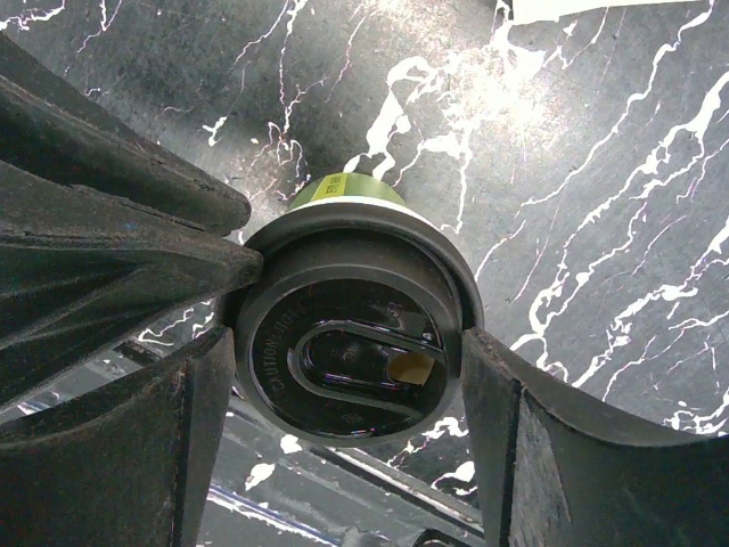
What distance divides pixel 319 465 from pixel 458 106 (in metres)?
0.245

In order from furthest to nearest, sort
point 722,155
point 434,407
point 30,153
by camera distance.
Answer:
point 722,155 → point 30,153 → point 434,407

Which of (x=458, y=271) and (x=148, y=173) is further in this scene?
(x=458, y=271)

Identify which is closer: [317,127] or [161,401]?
[161,401]

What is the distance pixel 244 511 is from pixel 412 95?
0.201 metres

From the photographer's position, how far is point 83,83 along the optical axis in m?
0.234

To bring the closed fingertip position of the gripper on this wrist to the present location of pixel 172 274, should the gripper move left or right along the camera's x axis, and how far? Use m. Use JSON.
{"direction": "left", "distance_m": 0.042}

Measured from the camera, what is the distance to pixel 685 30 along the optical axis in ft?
0.755

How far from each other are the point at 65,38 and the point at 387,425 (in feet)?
0.730

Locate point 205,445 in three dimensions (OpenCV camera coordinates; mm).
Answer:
(-23, 25, 72)

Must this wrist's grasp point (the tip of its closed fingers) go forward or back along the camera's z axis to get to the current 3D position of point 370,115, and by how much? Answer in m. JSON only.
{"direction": "forward", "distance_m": 0.094}

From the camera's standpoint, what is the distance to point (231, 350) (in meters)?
0.136

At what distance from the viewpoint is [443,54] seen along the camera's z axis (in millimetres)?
232

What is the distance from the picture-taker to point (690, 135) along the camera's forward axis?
249mm

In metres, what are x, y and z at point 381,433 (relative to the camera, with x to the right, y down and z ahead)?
(0.005, 0.052, 0.161)

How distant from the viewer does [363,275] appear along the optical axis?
0.445 feet

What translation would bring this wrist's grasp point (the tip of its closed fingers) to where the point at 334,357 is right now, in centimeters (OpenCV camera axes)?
(-0.4, 0.7, 0.4)

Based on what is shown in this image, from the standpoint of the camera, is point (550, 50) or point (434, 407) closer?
point (434, 407)

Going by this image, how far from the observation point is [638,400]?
0.318 m

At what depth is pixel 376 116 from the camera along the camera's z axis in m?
0.243

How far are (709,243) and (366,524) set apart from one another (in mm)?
293

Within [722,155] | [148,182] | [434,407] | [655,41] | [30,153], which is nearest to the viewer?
[434,407]

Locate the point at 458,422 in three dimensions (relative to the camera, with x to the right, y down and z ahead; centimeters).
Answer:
(1.5, 2.3, 7.6)

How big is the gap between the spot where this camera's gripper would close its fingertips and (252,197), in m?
0.134

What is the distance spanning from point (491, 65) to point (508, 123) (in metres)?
0.029

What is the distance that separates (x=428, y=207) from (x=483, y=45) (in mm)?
82

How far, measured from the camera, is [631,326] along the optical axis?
29.5cm
